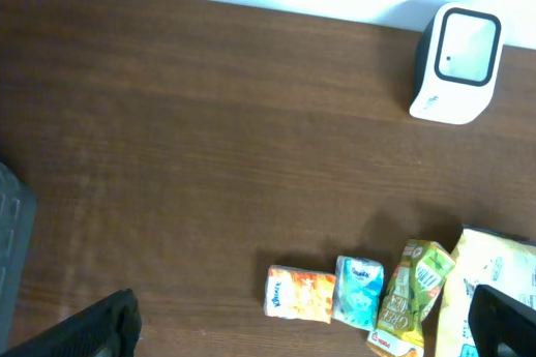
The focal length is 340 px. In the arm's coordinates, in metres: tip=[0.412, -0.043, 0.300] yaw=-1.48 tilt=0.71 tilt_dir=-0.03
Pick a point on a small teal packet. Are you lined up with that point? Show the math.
Small teal packet: pixel (360, 272)
Where the gripper would land if it went straight down: (280, 281)
Gap right in the picture ≈ 0.088 m
Gap up in the picture ≈ 0.010 m
Picture right, in the arm's axes = (cos(yaw), sin(yaw)) = (cos(-1.48), sin(-1.48)) = (0.091, -0.996)
Picture up, in the arm's axes = (-sin(yaw), cos(yaw)) = (0.996, 0.091)
Move = gap right × picture right + gap up × picture up = 0.088 × (0.091, -0.996) + 0.010 × (0.996, 0.091) = (0.018, -0.087) m
Target = tip + move = (0.412, -0.043) + (0.018, -0.087) = (0.430, -0.130) m
Length of the move = √(0.018² + (-0.087)²) = 0.089 m
Lined up (within 0.02 m)? 0.089 ≥ 0.02, so no
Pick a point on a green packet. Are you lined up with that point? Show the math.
Green packet: pixel (426, 264)
Where the gripper would land if it went straight down: (280, 281)
Gap right in the picture ≈ 0.154 m
Gap up in the picture ≈ 0.019 m
Picture right, in the arm's axes = (cos(yaw), sin(yaw)) = (cos(-1.48), sin(-1.48)) = (0.091, -0.996)
Picture up, in the arm's axes = (-sin(yaw), cos(yaw)) = (0.996, 0.091)
Move = gap right × picture right + gap up × picture up = 0.154 × (0.091, -0.996) + 0.019 × (0.996, 0.091) = (0.033, -0.152) m
Target = tip + move = (0.412, -0.043) + (0.033, -0.152) = (0.445, -0.195) m
Length of the move = √(0.033² + (-0.152)²) = 0.156 m
Lined up (within 0.02 m)? 0.156 ≥ 0.02, so no
